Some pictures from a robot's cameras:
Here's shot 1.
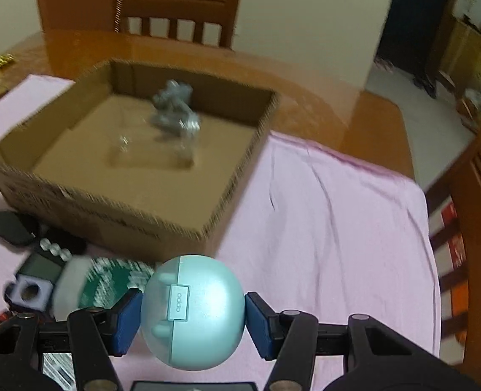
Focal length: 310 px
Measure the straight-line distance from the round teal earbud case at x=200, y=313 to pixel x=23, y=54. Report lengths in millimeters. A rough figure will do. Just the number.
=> 781
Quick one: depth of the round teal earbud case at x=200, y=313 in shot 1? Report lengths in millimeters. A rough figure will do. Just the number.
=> 118
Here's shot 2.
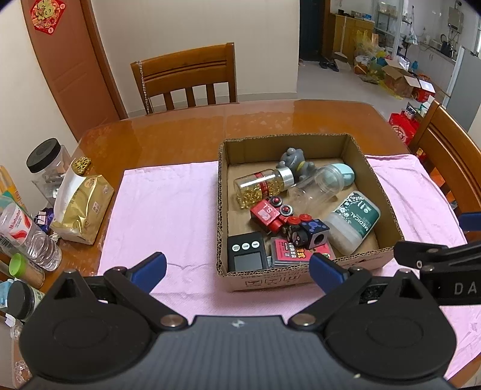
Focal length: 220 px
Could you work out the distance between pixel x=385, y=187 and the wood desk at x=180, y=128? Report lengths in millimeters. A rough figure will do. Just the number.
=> 502
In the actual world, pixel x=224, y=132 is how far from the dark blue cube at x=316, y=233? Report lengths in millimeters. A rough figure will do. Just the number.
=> 345
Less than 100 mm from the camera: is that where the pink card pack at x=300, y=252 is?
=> No.
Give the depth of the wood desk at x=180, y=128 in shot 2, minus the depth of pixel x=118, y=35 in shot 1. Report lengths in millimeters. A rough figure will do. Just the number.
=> -98
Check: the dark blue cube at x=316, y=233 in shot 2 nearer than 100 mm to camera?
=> No.
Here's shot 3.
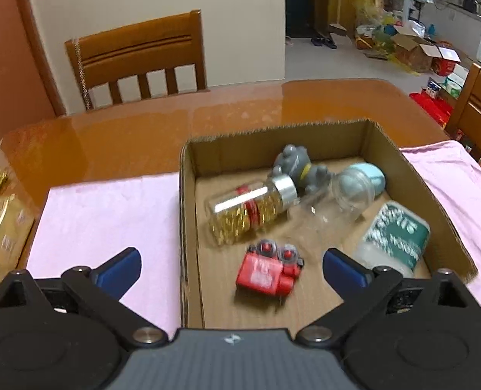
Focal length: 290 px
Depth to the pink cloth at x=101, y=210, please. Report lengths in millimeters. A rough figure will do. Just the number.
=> 349
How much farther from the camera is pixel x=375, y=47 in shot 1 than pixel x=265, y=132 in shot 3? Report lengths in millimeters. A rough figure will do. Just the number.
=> 1419
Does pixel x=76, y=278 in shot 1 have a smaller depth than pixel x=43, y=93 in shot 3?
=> Yes.
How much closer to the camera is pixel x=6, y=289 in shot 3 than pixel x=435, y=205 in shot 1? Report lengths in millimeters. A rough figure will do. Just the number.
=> 436
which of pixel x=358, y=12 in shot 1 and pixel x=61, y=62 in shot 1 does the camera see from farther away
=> pixel x=358, y=12 in shot 1
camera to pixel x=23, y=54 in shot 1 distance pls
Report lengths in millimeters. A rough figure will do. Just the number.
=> 570
